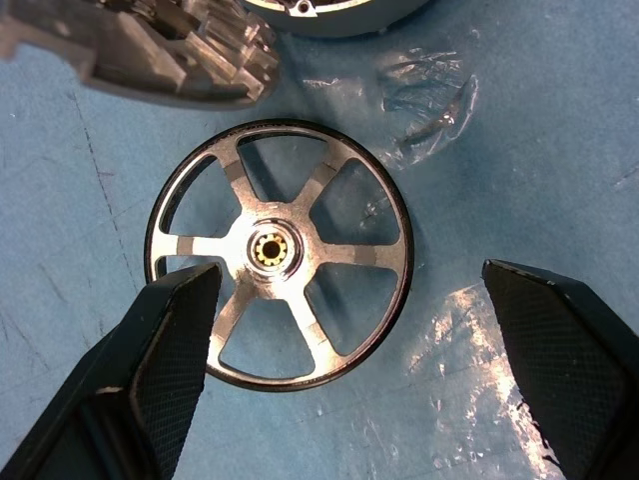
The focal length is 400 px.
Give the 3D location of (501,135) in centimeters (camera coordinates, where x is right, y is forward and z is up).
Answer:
(5.7, 12.3, 3.4)

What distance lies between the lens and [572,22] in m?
0.113

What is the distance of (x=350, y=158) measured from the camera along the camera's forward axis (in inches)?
5.02

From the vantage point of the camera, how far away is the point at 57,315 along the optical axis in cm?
18.1

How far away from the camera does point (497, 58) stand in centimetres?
12.0

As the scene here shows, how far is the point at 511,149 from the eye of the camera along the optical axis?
122 millimetres

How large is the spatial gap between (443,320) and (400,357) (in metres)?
0.021

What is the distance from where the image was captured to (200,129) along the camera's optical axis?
146mm

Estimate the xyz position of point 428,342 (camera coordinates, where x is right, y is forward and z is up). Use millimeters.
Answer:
(38, 138, -35)

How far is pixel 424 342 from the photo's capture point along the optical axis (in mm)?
138

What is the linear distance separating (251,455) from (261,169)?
0.399 ft

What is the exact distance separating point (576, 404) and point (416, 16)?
0.378ft

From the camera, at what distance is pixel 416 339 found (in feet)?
0.454

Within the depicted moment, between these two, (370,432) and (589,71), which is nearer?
(589,71)

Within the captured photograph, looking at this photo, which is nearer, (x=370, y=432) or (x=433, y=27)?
(x=433, y=27)

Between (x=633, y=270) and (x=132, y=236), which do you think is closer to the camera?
(x=633, y=270)

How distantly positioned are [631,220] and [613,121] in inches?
1.19

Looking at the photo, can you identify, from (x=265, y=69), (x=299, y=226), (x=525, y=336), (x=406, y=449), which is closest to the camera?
(x=525, y=336)

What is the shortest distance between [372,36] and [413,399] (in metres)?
0.127

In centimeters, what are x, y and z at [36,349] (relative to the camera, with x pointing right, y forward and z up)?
(-13.9, 18.9, -5.2)

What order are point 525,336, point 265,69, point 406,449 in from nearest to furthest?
point 525,336 < point 265,69 < point 406,449

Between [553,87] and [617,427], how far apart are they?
0.098 meters

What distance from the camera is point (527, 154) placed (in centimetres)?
12.1
